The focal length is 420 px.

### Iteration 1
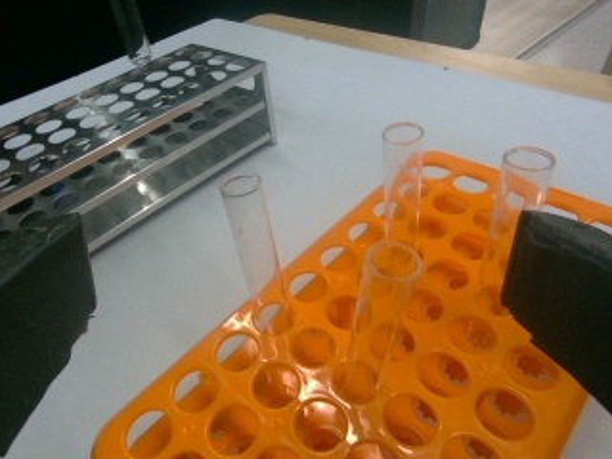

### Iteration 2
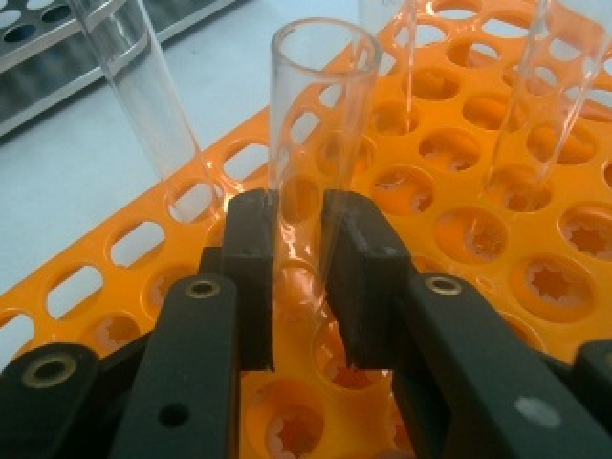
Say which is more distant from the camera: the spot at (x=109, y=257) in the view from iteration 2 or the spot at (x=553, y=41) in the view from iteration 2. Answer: the spot at (x=109, y=257) in the view from iteration 2

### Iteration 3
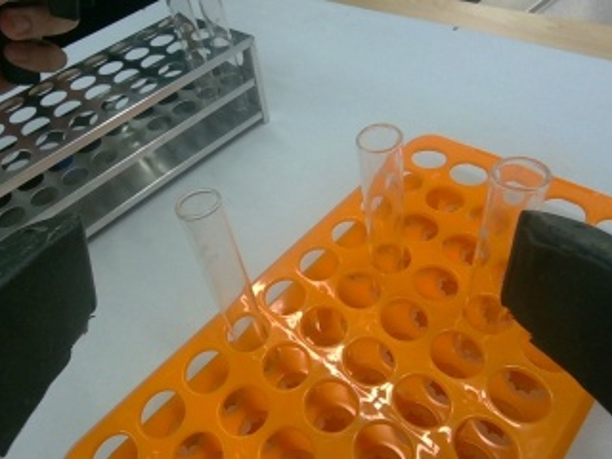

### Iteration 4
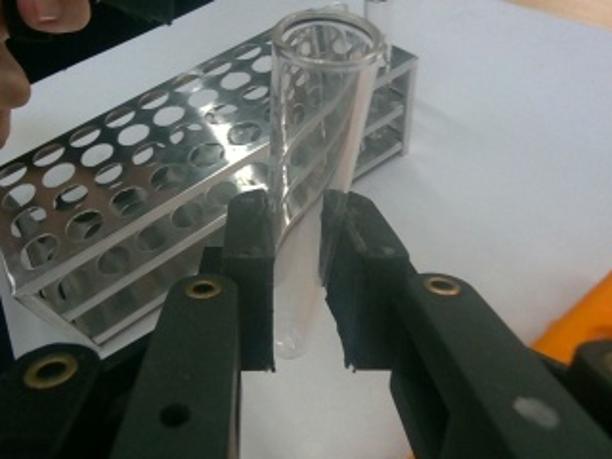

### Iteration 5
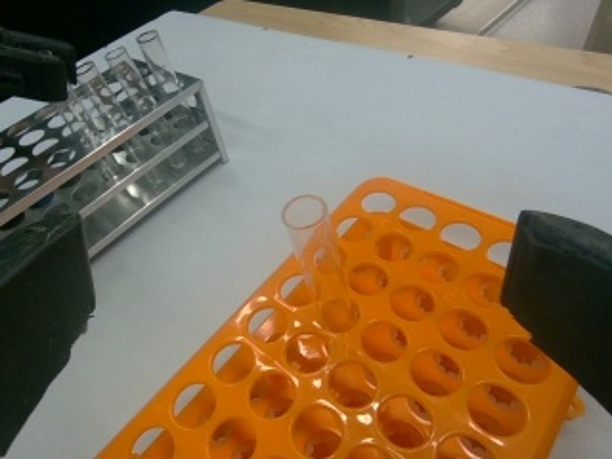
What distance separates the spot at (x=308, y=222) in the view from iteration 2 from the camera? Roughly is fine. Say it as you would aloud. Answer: eighty millimetres
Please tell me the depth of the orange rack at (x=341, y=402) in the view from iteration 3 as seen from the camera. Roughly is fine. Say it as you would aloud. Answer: one hundred fifty-two millimetres
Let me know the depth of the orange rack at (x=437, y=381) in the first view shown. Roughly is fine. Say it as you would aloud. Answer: one hundred sixty-three millimetres
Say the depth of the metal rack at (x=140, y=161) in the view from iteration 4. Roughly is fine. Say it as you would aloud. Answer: two hundred seventeen millimetres
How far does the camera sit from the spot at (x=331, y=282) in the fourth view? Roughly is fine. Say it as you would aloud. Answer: ninety-seven millimetres
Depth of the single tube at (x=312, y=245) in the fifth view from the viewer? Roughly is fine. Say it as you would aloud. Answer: one hundred thirty-six millimetres
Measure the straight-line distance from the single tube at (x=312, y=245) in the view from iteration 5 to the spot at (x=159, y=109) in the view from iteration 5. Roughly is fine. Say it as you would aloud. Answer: one hundred ninety-two millimetres
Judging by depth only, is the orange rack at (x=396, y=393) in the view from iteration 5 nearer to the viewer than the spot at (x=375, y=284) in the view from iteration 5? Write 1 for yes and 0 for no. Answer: 1
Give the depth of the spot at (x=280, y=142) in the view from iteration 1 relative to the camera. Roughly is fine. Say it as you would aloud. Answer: three hundred seventy-four millimetres
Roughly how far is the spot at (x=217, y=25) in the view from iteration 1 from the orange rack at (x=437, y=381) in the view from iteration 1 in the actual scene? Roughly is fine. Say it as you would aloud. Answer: six hundred twenty-six millimetres
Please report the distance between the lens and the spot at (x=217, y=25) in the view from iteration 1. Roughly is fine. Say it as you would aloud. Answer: six hundred thirty millimetres
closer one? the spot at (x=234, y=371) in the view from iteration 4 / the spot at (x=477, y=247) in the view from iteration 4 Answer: the spot at (x=234, y=371) in the view from iteration 4
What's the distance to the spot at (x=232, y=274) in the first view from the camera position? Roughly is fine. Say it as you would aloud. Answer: two hundred sixty-six millimetres
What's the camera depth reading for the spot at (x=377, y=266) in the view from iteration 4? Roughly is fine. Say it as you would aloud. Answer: seventy-nine millimetres
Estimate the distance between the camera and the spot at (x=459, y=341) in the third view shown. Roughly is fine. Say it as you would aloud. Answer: one hundred sixty-four millimetres
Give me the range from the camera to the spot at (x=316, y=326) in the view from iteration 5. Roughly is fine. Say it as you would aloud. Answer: one hundred eighty millimetres
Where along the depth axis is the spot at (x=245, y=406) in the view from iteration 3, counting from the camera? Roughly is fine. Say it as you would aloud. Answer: one hundred fifty-seven millimetres
